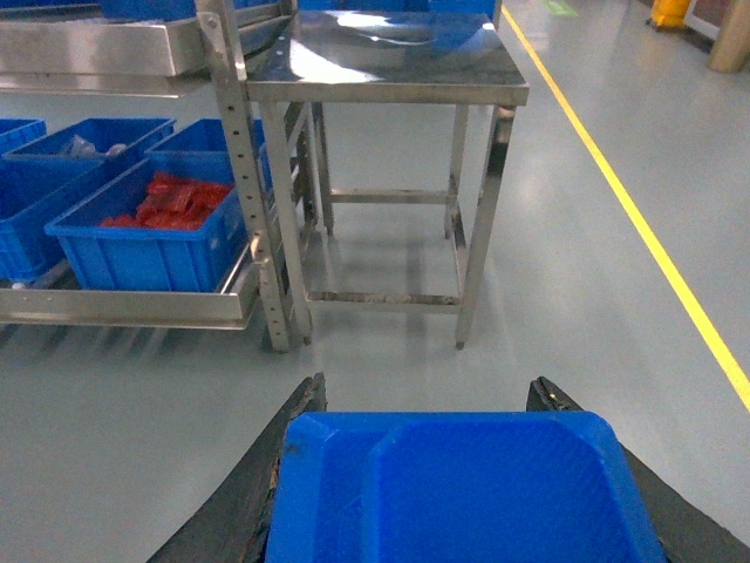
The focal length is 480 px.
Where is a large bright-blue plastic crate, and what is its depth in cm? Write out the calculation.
Position in the image: (532, 487)
Edges: (278, 487), (635, 487)
Size in the image = 635 - 278 = 357 px
True size ≈ 4.9 cm
Distance = focal length · true size / size in the image = 480 · 4.9 / 357 = 6.6 cm
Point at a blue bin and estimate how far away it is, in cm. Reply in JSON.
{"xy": [29, 181], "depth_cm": 140.0}
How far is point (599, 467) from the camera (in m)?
0.065
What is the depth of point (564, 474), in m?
0.070
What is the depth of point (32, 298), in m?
1.076
